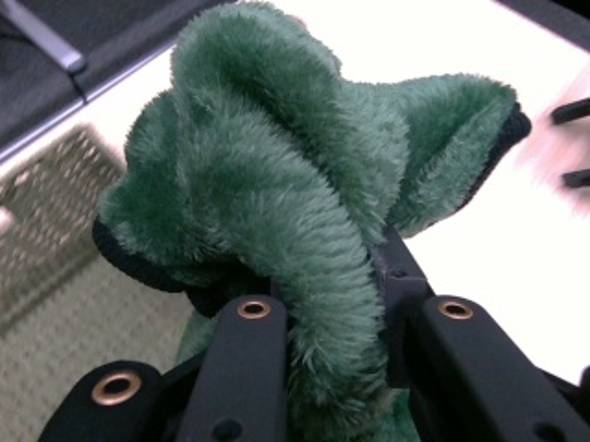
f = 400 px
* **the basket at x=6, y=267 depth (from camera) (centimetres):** 35.3
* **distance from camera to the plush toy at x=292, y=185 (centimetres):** 7.9
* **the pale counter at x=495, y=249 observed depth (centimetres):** 41.4
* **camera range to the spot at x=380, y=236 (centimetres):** 8.7
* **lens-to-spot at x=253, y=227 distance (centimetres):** 8.2
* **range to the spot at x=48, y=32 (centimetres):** 139.7
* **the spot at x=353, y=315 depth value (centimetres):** 7.8
